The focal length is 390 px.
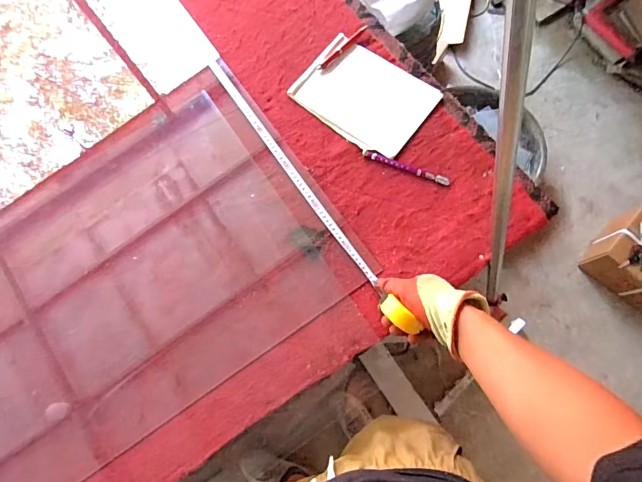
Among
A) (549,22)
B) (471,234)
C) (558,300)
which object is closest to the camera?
(471,234)

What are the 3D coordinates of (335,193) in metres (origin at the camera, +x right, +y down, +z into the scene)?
(0.027, -0.090, 0.735)

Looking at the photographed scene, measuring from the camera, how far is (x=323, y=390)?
140.0 cm

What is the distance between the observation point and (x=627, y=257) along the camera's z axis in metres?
1.353

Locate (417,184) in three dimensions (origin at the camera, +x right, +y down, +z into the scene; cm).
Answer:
(18.0, -10.5, 72.5)

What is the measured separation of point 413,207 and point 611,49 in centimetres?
181.8

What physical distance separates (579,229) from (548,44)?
2.934 ft

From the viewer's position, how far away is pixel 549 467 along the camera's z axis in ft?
1.226

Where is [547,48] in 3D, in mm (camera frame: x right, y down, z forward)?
(1050, -893, 1798)

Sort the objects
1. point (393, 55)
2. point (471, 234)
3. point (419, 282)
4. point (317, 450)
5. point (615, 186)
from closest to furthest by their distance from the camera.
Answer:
point (419, 282)
point (471, 234)
point (393, 55)
point (317, 450)
point (615, 186)

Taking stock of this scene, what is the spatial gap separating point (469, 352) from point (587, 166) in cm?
161.0

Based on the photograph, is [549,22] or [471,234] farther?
[549,22]

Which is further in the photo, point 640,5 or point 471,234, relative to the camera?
point 640,5

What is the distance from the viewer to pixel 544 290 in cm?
150.1

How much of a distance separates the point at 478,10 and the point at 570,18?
0.426m

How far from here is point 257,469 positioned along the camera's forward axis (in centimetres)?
133.4

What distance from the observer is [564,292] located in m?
1.504

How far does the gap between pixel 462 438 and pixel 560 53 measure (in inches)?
69.20

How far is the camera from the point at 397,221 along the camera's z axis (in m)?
0.710

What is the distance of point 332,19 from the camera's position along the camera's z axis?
85.2cm

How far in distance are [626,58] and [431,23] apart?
108.9 centimetres

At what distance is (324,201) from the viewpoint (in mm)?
731

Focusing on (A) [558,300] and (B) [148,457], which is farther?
(A) [558,300]
